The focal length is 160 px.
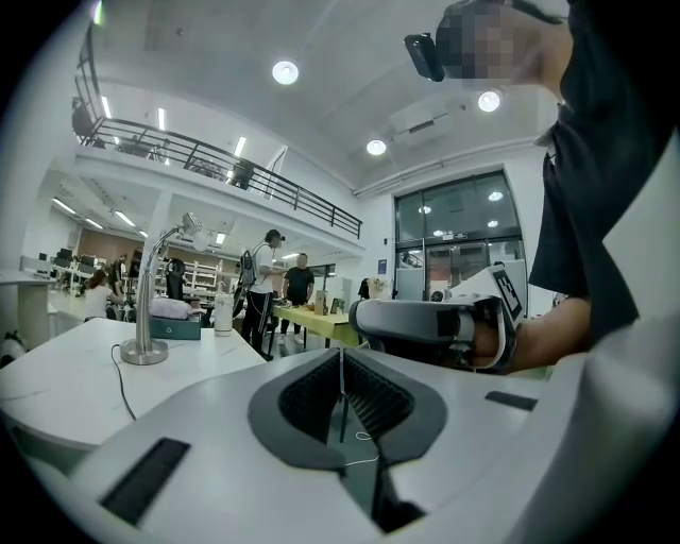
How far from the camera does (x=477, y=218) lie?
3.314m

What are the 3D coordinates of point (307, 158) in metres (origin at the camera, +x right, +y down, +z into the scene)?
(-0.948, -3.296, 4.074)

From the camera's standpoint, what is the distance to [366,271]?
521.5 cm

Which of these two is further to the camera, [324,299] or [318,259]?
[318,259]

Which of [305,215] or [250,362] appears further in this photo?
[305,215]

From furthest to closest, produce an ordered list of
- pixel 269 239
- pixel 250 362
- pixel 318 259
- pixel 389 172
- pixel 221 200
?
pixel 318 259 → pixel 389 172 → pixel 221 200 → pixel 269 239 → pixel 250 362

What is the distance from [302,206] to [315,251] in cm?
193.7

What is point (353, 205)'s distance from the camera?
5433 millimetres

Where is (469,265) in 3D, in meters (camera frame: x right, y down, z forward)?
(3.196, -0.174, 3.381)

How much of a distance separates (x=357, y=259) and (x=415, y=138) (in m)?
4.062

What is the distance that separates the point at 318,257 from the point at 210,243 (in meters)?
3.898

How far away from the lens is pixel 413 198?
4.653m

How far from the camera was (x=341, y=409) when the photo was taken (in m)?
1.090

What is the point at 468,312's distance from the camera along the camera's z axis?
112mm

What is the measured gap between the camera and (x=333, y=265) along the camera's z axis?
21.876 ft

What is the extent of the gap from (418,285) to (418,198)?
275.3 cm

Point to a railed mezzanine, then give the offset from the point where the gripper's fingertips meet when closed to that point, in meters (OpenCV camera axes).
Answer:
(211, 164), offset (-2.617, -2.256, 2.284)

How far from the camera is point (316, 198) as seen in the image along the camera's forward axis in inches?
165.48
